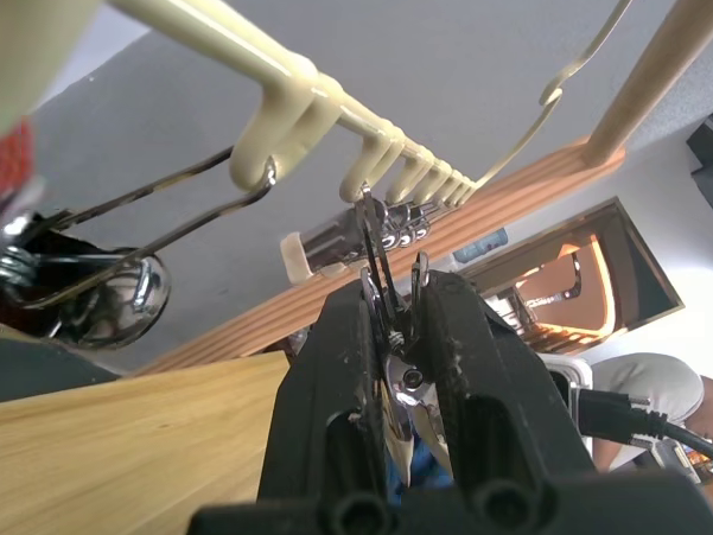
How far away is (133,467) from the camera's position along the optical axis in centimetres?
32.6

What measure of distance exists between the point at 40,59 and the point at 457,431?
0.092 meters

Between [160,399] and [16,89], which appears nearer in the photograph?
[16,89]

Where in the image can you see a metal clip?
(388,237)

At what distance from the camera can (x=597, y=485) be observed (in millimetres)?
49

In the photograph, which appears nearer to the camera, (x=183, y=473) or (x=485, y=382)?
(x=485, y=382)

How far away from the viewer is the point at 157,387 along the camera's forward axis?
1.240 feet

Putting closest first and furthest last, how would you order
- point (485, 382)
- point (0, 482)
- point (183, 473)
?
point (485, 382)
point (0, 482)
point (183, 473)

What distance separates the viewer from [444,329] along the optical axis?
0.075 m

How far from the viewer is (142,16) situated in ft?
0.247

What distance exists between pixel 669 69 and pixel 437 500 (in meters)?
0.364

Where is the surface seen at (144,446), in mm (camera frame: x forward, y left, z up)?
(342, 155, -131)

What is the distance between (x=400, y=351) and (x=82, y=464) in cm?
28.8

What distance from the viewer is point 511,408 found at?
0.201 feet

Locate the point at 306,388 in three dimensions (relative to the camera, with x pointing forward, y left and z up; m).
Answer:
(0.070, 0.007, -0.018)

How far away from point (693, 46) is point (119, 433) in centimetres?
45.6

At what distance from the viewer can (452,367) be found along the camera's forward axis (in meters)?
0.068

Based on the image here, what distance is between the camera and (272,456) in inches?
2.54
